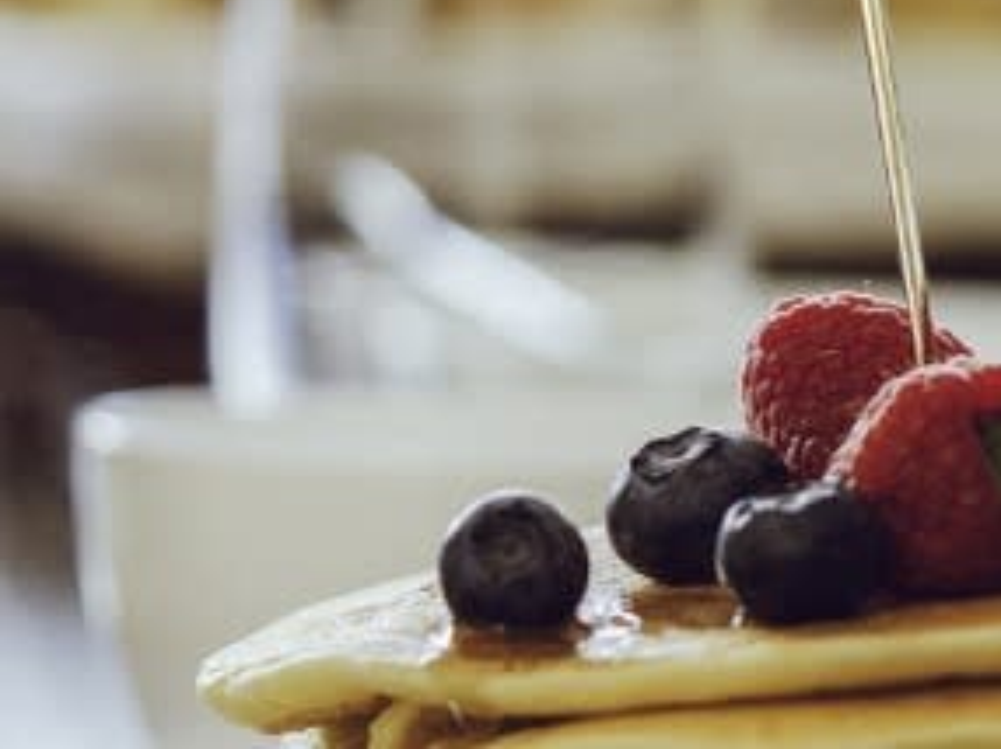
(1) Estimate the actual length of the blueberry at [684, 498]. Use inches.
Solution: 0.6 inches
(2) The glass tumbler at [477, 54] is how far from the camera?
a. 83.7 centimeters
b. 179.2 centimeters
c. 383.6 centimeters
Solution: a. 83.7 centimeters
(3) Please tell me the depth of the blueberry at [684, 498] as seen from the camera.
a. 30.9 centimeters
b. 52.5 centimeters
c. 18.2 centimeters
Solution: b. 52.5 centimeters
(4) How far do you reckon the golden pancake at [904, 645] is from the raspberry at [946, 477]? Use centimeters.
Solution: 1.6 centimeters
